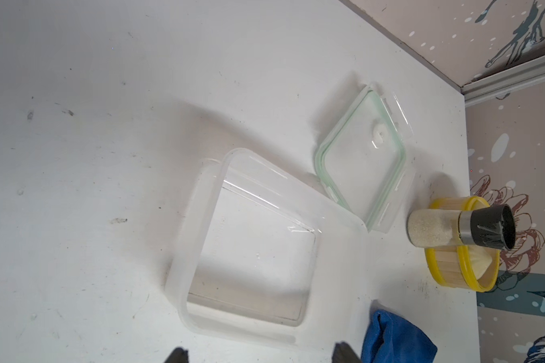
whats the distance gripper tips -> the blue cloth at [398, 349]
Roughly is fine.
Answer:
15 inches
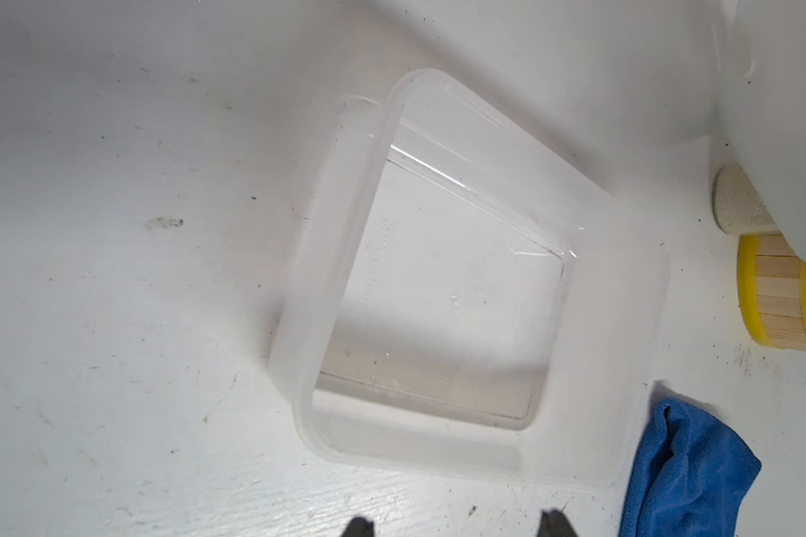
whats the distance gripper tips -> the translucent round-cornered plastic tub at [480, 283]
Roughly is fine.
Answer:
7 inches
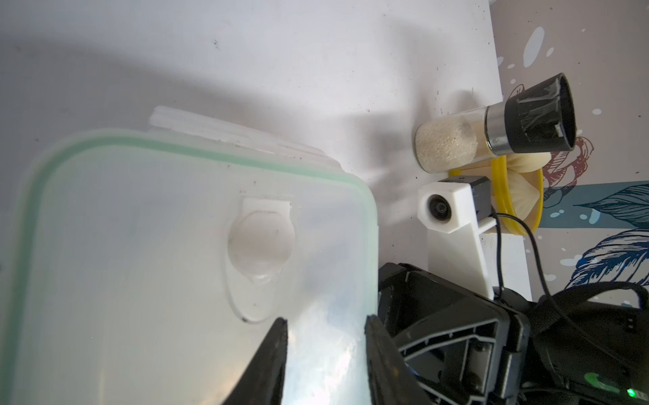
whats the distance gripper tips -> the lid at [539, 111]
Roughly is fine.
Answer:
9 inches
